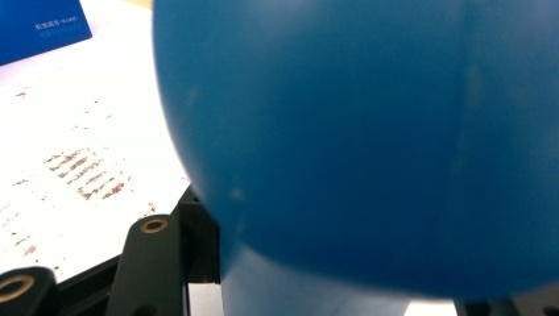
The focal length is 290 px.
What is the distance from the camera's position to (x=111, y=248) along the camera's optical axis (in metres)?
0.17

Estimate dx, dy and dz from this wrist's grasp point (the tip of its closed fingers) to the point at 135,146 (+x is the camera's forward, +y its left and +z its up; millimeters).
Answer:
(122, 127, 15)

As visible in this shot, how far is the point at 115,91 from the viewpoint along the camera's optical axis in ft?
0.96

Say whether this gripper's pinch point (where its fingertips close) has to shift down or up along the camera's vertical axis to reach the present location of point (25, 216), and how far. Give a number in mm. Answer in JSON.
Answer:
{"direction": "down", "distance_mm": 31}

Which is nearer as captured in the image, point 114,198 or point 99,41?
point 114,198

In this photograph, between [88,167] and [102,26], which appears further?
[102,26]

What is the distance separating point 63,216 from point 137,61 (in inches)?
8.88

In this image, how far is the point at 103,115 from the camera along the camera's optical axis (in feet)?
0.86

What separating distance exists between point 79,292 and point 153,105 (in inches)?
9.36

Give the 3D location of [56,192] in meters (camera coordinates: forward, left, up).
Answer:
(0.197, 0.154, -0.025)

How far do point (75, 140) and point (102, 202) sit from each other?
0.262ft

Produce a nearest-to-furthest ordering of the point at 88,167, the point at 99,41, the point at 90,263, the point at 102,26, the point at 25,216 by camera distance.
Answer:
the point at 90,263, the point at 25,216, the point at 88,167, the point at 99,41, the point at 102,26

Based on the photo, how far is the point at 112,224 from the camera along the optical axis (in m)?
0.18

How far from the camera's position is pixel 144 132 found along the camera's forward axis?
24.9 centimetres

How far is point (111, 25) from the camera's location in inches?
16.69

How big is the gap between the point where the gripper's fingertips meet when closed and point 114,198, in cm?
15.0

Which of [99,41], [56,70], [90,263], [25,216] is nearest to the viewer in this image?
[90,263]

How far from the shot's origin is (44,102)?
27.4cm

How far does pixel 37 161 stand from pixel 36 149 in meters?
0.02

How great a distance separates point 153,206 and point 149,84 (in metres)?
0.17

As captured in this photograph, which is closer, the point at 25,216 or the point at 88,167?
the point at 25,216

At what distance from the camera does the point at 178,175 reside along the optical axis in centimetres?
21.4

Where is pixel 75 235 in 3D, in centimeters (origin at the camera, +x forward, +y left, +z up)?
(17.4, 12.5, -4.8)

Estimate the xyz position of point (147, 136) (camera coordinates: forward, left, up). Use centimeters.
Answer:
(24.5, 11.3, 1.8)

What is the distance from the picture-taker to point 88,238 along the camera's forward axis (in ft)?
0.57
